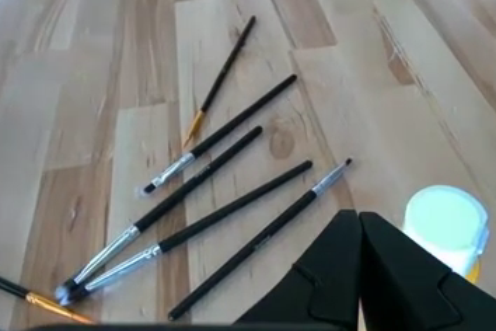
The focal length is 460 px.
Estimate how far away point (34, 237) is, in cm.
25.4
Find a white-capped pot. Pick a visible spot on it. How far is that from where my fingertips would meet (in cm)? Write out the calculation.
Where the fingertips would meet: at (358, 240), depth ≈ 11.0 cm
White-capped pot: at (444, 225), depth ≈ 14.4 cm
Forward = object depth − fingertip depth = 14.4 − 11.0 = 3.4 cm
Right of the fingertips ≈ 3.0 cm
Down from the fingertips ≈ 0.1 cm
Total distance = √(forward² + right² + down²) = √(3.4² + 3.0² + 0.1²) = 4.5 cm
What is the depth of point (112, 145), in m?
0.302
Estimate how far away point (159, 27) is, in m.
0.398
